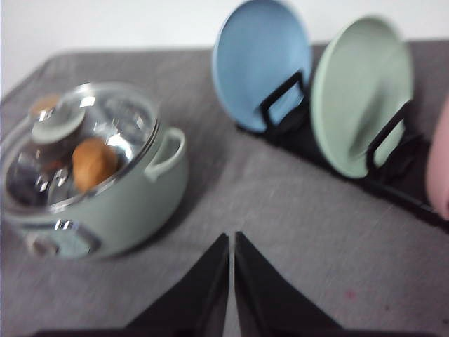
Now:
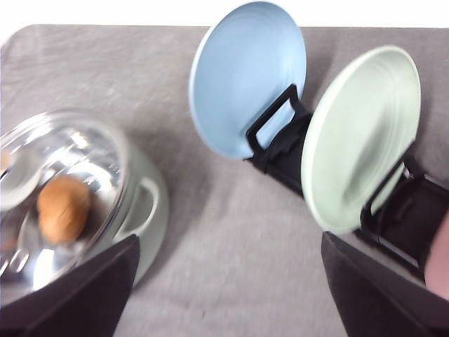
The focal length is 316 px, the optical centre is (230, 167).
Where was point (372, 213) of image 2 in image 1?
[376, 163]
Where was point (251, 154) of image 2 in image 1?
[265, 128]
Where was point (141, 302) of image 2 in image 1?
[160, 251]
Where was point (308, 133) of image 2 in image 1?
[318, 73]
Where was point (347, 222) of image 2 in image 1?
[354, 172]
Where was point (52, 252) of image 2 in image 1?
hidden
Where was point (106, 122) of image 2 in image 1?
[140, 88]
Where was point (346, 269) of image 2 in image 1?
on the gripper
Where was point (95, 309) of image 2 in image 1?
on the gripper
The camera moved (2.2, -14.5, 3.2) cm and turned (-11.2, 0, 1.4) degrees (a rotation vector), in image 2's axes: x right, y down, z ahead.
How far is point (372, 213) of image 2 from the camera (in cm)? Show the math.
Match in image 1: (376, 163)
Lens distortion: small
Without the rotation = (376, 163) rotated by (11.2, 0, -1.4) degrees = (378, 97)
Disparity in y = 97 − 213 = -116 px
Pixels from centre = 97 − 167 = -70 px
Depth = (focal length × move down − pixels from centre × move ahead) / disparity = (316 × (-14.5) − (-70) × 3.2) / (-116) = (-4582 − (-224)) / (-116) = -4358 / (-116) = 37.6 cm
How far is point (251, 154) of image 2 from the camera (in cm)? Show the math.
Match in image 1: (265, 128)
Lens distortion: small
Without the rotation = (265, 128) rotated by (11.2, 0, -1.4) degrees = (265, 62)
Disparity in y = 62 − 154 = -92 px
Pixels from centre = 62 − 167 = -105 px
Depth = (focal length × move down − pixels from centre × move ahead) / disparity = (316 × (-14.5) − (-105) × 3.2) / (-92) = (-4582 − (-336)) / (-92) = -4246 / (-92) = 46.2 cm
